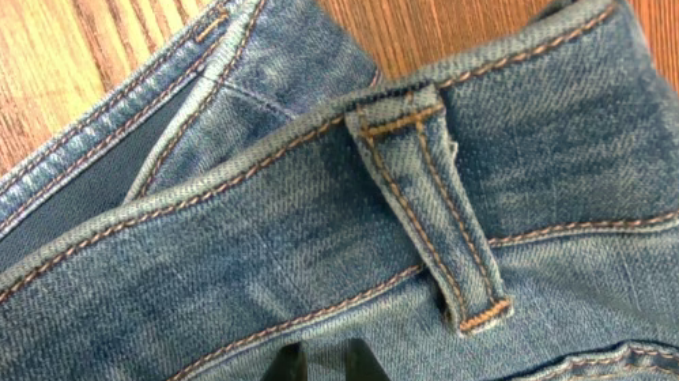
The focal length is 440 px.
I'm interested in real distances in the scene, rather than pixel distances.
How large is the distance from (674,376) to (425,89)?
9.0 cm

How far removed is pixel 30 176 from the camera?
0.104m

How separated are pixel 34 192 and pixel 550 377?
129 millimetres

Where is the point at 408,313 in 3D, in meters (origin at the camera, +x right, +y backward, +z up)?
(0.014, -0.087, -0.024)

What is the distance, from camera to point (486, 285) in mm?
82

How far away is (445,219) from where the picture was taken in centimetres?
7.5

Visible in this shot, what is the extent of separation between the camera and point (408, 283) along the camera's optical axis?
8.4 centimetres

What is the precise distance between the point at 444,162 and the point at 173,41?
0.078 metres

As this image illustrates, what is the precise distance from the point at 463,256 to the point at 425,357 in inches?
1.10

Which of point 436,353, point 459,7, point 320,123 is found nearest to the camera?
point 320,123

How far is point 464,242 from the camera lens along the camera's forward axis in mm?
77

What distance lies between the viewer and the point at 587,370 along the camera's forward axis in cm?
9.8

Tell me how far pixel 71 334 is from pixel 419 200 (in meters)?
0.063

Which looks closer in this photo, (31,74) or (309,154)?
(309,154)

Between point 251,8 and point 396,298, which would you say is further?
point 251,8

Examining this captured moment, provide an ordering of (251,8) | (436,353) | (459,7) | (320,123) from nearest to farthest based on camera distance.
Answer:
1. (320,123)
2. (436,353)
3. (251,8)
4. (459,7)

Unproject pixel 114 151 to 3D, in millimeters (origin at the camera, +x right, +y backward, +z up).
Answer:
(-56, -110, 10)

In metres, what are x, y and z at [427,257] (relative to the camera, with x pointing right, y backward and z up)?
(0.016, -0.079, -0.012)

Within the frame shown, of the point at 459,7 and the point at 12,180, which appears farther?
the point at 459,7

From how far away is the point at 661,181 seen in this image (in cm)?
7.2

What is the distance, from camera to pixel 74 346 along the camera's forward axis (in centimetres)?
7.4

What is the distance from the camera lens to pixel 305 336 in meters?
0.086

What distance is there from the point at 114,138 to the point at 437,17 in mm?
97
